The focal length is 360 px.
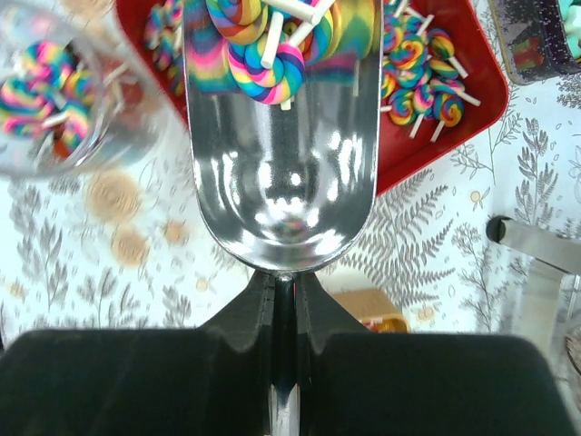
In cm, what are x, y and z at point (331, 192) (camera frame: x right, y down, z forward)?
(1.4, -1.0, 11.9)

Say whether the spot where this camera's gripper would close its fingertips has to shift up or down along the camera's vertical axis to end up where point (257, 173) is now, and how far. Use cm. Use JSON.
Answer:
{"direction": "up", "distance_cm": 3.5}

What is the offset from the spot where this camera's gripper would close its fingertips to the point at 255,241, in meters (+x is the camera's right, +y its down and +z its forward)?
(-0.010, -0.013, -0.031)

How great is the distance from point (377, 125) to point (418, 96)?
0.170m

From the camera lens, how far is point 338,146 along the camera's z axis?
4.59 inches

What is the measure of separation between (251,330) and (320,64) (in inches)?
3.18

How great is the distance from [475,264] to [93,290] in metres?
0.319

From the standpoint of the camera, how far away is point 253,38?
10.3 cm

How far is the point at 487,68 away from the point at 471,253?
0.489 ft

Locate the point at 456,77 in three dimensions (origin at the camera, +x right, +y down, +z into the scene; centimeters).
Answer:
(11.8, -10.3, 25.3)

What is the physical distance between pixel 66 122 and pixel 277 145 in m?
0.165

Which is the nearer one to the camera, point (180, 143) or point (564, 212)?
point (180, 143)

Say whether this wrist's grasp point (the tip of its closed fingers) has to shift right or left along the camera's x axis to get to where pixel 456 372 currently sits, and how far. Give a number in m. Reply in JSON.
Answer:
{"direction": "right", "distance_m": 0.016}

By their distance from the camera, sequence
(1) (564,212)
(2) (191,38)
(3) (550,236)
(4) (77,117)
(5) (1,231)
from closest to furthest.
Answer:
(2) (191,38)
(4) (77,117)
(3) (550,236)
(5) (1,231)
(1) (564,212)

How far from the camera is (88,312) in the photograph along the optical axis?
0.291m

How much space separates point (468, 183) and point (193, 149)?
0.820 ft

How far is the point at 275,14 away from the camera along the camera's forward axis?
0.101 metres

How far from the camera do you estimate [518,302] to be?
313mm

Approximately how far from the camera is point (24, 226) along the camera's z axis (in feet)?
0.898

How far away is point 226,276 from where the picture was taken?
0.292 meters

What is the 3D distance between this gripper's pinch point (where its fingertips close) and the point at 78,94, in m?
0.164

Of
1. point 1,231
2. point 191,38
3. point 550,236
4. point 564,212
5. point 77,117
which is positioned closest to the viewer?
point 191,38

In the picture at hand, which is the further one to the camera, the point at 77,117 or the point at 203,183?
the point at 77,117

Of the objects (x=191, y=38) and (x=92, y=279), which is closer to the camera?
(x=191, y=38)

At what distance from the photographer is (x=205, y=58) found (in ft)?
0.340

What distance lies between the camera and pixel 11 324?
289 mm

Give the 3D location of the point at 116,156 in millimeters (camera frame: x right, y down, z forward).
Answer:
(-122, -46, 248)
